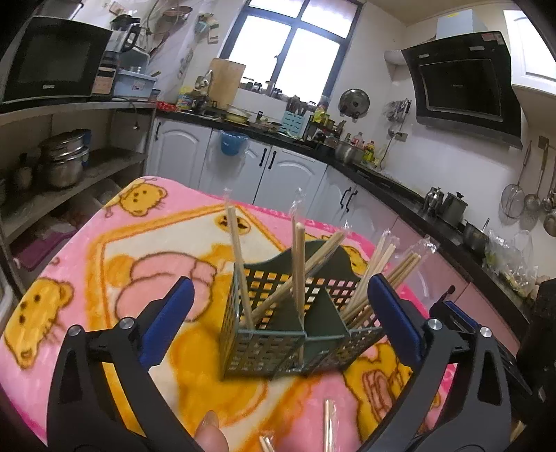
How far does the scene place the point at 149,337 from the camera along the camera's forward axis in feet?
0.204

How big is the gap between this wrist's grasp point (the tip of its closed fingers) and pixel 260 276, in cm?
9.6

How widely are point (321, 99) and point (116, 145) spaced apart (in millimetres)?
1792

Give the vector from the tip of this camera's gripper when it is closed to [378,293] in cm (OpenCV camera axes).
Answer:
(5.2, 0.2, -3.3)

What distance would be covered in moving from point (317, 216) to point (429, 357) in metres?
1.395

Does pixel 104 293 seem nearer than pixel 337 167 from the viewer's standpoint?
Yes

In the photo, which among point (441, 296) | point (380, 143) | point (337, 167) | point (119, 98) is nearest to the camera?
point (441, 296)

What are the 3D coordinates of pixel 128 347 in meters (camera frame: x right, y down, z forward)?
(-0.051, 0.043, 0.051)

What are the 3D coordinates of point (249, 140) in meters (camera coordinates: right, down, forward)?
(-0.179, -0.519, 1.304)

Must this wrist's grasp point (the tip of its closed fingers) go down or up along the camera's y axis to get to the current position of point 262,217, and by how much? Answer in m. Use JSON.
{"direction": "up", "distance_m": 0.046}

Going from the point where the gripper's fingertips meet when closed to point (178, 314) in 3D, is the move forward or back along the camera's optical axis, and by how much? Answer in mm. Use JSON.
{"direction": "back", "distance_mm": 40}

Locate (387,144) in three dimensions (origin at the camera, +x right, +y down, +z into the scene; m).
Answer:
(0.966, -0.670, 1.614)

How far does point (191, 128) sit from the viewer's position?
1.224 metres

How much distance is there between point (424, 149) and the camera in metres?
1.204

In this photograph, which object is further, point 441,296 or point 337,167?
point 337,167

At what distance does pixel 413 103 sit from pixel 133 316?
2079 millimetres

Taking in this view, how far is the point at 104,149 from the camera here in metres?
1.045

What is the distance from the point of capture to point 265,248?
46.7 cm

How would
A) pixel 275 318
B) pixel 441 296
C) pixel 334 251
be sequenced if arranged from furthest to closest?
pixel 441 296 > pixel 275 318 > pixel 334 251

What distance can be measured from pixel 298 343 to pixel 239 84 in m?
2.002

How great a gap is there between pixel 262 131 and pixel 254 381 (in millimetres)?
1468

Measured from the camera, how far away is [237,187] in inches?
57.19

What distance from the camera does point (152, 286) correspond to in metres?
0.266

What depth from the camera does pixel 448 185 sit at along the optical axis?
970 mm

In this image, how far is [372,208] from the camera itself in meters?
0.878

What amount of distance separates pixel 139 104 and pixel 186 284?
1.273 m

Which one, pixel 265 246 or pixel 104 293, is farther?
pixel 265 246
